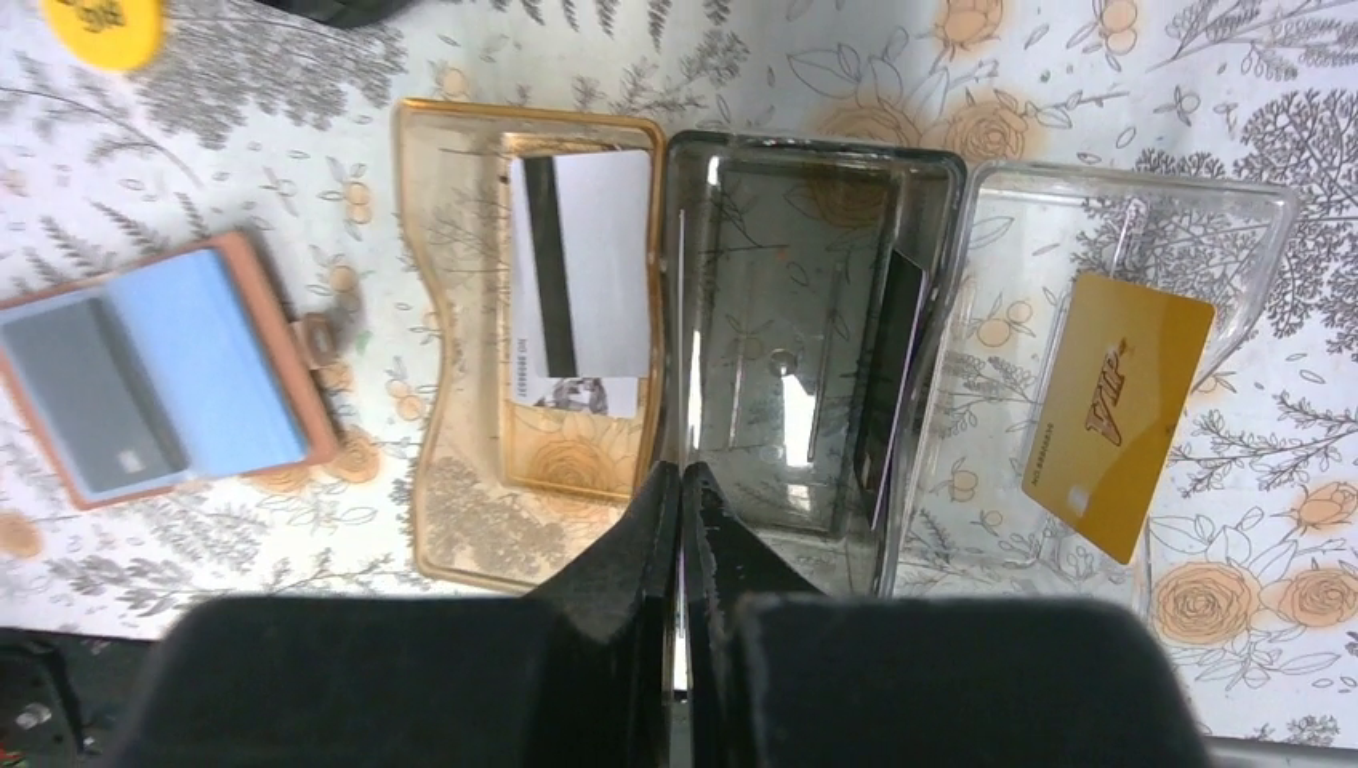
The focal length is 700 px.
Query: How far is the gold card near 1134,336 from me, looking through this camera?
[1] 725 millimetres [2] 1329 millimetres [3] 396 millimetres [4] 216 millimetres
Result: 4
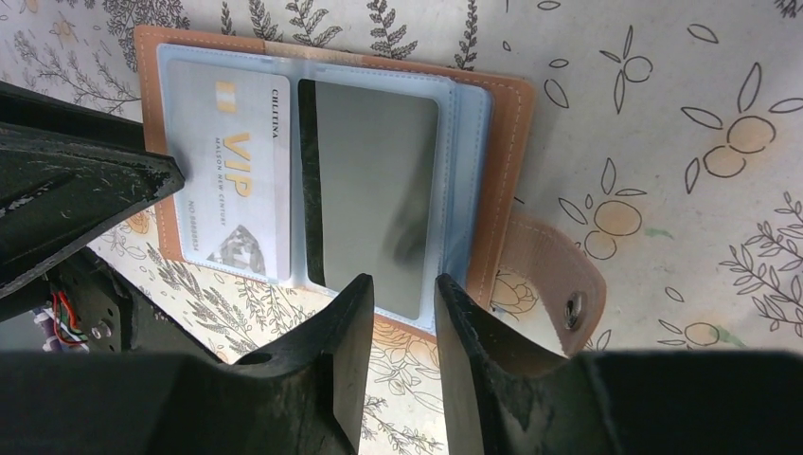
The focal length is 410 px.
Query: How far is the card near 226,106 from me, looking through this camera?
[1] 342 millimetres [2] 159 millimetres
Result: 2
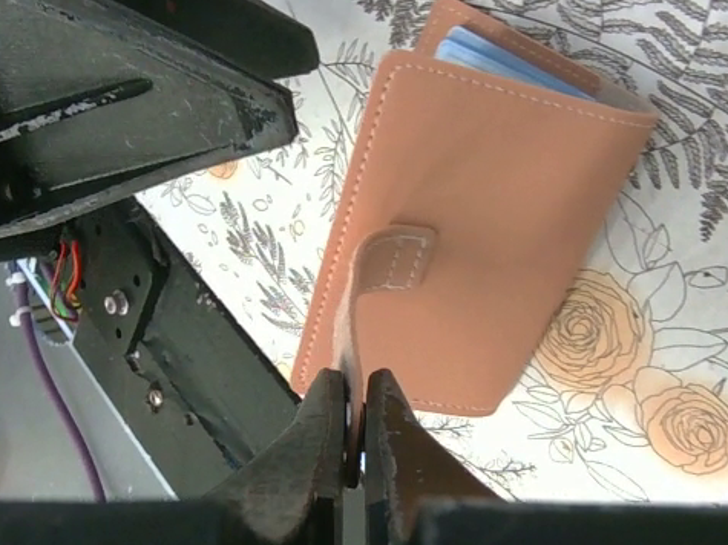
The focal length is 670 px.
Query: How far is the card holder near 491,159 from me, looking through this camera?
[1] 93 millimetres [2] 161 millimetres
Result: 2
